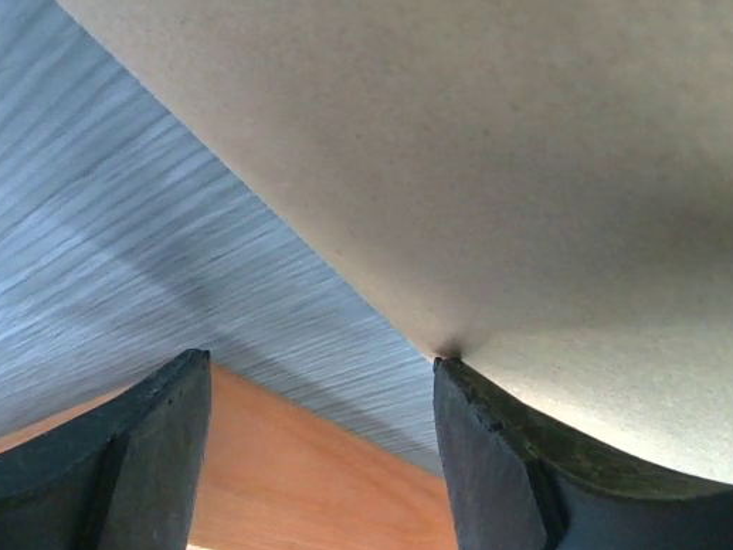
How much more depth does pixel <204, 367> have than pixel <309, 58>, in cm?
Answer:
Around 6 cm
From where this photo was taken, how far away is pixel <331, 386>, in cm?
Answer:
Around 18 cm
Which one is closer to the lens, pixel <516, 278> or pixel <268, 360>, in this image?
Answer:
Pixel <516, 278>
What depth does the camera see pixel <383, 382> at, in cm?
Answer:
Around 18 cm
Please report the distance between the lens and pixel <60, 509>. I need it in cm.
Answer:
Around 6 cm
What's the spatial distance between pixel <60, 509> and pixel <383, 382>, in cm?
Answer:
Around 12 cm
